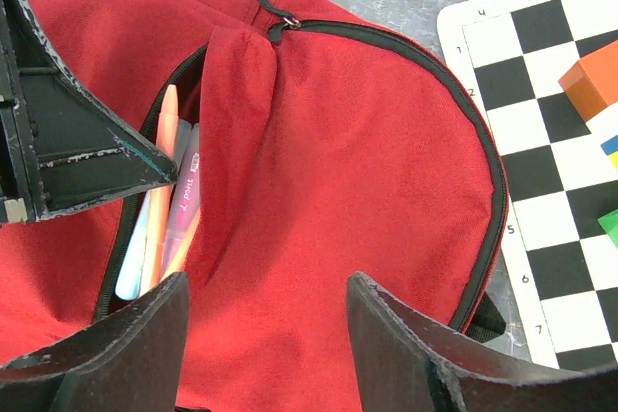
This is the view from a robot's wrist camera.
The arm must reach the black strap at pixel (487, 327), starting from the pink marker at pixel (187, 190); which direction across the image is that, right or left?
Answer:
Right.
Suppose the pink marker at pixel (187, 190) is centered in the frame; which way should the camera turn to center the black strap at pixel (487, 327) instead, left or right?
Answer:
Right.
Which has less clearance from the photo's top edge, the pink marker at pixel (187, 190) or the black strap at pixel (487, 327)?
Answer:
The pink marker.
